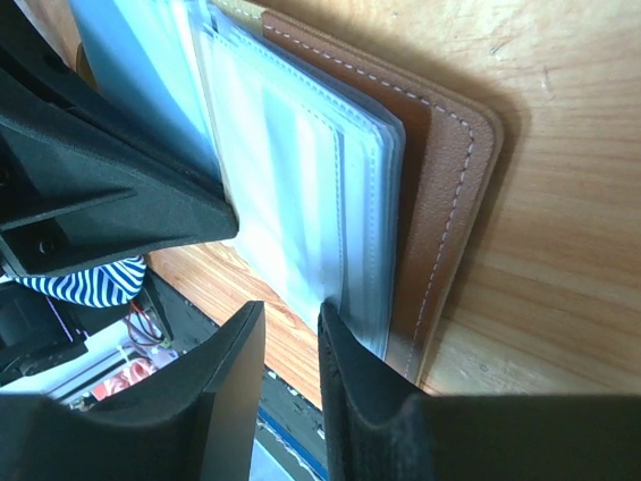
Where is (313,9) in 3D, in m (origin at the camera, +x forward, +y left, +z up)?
(0.102, 0.001, 0.048)

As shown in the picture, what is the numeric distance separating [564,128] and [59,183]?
0.156 meters

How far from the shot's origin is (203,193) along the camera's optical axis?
6.48 inches

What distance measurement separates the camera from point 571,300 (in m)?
0.086

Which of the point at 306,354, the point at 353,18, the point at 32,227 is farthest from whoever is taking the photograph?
the point at 306,354

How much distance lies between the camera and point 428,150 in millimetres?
90

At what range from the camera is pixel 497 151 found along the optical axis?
0.082m

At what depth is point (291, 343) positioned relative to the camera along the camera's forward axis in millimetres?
218

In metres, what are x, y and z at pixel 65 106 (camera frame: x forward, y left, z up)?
(0.159, 0.085, 0.045)

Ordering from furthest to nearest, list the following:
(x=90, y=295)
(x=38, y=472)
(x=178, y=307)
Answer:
(x=90, y=295) > (x=178, y=307) > (x=38, y=472)

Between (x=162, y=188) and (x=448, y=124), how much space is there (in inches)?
4.25

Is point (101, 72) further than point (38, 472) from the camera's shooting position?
Yes

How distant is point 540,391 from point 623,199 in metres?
0.053

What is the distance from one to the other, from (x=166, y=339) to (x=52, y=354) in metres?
0.106

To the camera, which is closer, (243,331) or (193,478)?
(193,478)

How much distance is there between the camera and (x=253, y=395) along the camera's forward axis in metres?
0.124

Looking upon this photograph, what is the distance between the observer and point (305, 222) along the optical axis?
12.7cm

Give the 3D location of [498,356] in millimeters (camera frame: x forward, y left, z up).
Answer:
(109, -39, -26)

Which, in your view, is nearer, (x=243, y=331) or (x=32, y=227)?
(x=243, y=331)

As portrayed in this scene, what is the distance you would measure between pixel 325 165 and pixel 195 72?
5.3cm

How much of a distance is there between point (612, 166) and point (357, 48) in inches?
2.02

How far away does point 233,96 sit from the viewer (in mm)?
122

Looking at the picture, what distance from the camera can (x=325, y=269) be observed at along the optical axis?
0.434 ft
